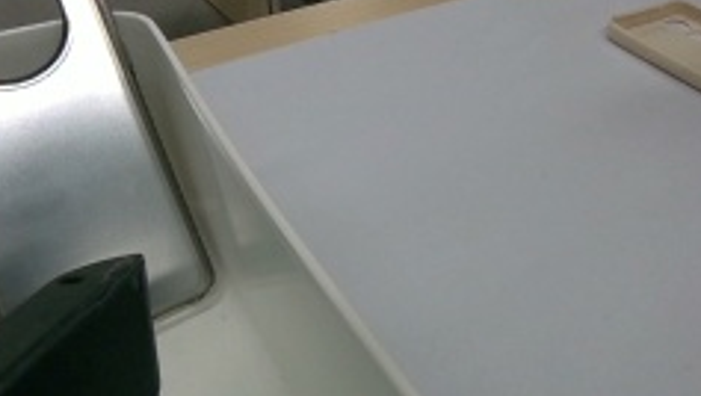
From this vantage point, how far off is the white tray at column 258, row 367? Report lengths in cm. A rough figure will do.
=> Approximately 24 centimetres.
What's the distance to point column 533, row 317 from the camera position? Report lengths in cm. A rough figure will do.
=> Looks like 26 centimetres.
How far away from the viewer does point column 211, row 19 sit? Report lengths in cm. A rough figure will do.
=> The camera is 207 centimetres from point column 211, row 19.
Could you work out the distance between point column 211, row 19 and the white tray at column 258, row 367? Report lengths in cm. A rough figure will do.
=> Roughly 197 centimetres.
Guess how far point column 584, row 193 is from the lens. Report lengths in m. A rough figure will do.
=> I'd estimate 0.32 metres.
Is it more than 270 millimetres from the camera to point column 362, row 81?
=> yep
